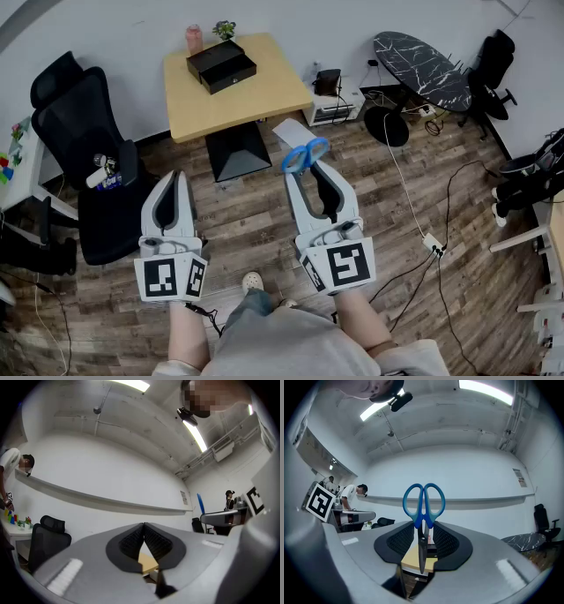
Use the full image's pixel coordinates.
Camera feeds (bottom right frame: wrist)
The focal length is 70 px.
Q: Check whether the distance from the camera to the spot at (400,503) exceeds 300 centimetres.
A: no
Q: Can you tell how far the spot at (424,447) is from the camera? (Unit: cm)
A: approximately 176 centimetres
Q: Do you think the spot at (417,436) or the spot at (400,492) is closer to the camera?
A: the spot at (400,492)
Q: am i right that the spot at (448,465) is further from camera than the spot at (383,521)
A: yes
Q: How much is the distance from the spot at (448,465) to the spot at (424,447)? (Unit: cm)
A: approximately 104 centimetres
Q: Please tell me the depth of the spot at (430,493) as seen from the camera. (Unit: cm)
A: approximately 108 centimetres
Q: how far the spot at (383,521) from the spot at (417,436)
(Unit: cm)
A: approximately 212 centimetres
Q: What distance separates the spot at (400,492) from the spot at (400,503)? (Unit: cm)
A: approximately 25 centimetres
